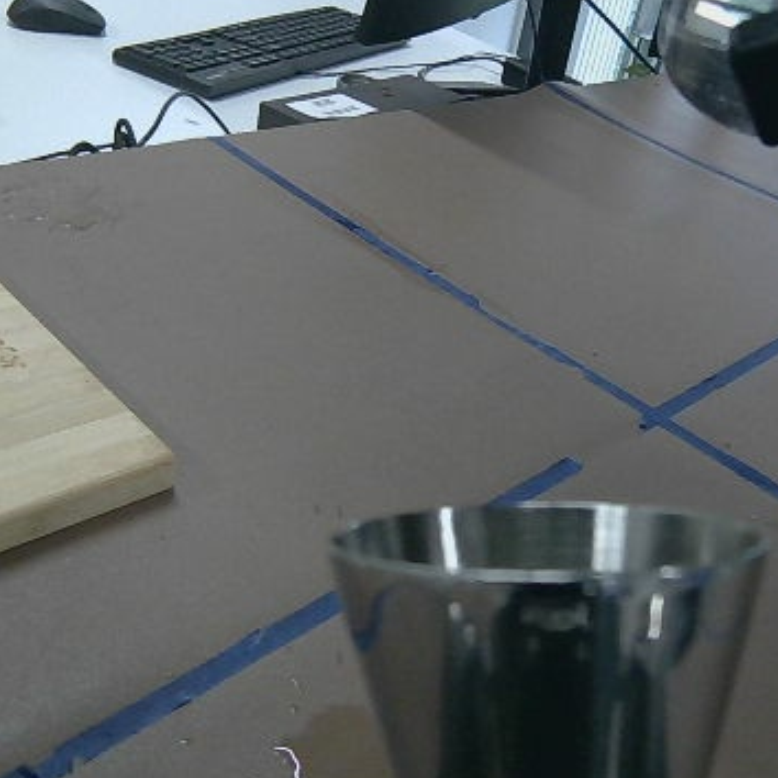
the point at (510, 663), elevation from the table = 21cm
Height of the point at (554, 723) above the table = 20cm
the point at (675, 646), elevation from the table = 21cm
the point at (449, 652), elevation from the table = 21cm
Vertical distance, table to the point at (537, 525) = 19cm
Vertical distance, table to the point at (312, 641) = 0cm
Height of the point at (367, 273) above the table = 0cm
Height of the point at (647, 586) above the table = 22cm
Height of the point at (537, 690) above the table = 21cm
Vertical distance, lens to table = 28cm
